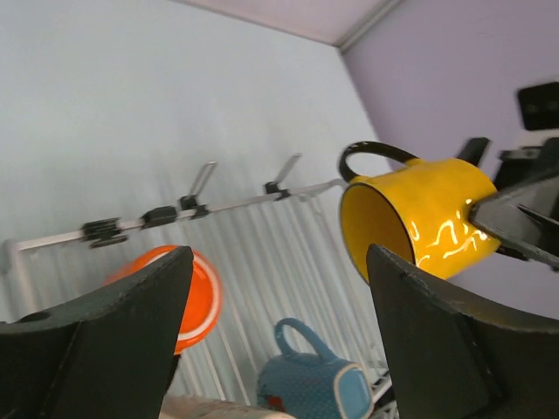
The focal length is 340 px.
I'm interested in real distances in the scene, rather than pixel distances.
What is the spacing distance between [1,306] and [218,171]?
0.950ft

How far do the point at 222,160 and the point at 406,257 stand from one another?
34.6 centimetres

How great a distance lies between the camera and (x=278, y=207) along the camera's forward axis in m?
0.547

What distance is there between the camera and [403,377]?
0.104 meters

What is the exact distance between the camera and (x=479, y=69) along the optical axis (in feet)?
2.322

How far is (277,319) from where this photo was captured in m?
0.470

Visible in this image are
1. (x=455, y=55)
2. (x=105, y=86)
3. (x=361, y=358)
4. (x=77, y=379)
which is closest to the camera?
(x=77, y=379)

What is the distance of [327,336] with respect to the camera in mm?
518

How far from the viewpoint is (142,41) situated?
19.22 inches

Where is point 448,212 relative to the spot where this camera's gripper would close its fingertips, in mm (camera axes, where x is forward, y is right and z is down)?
(66, 107, -17)

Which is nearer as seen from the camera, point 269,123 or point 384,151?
point 384,151

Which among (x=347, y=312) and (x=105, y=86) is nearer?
(x=105, y=86)

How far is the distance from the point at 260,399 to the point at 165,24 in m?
0.544

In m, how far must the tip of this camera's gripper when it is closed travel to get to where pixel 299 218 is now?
0.421

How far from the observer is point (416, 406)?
9.6cm

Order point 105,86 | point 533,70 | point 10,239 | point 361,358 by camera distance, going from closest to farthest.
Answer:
point 10,239 → point 105,86 → point 361,358 → point 533,70

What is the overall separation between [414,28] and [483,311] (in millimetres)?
877

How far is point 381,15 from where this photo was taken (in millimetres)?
818

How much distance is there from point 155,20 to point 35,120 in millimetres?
259

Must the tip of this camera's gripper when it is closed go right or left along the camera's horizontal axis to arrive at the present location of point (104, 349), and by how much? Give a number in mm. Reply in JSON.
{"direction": "left", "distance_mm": 39}

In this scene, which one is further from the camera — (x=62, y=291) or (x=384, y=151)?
(x=62, y=291)

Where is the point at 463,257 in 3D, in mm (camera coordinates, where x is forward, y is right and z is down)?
(226, 121, 30)

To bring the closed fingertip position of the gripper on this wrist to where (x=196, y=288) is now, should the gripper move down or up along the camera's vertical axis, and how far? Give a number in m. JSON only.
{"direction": "down", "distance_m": 0.045}

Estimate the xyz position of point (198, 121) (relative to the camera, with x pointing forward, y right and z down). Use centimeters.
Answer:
(50.4, -12.4, -13.4)

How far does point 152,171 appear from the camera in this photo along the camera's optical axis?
428 mm

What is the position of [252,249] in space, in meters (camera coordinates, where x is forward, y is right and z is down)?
(0.486, -0.042, 0.053)

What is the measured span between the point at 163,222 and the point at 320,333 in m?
0.303
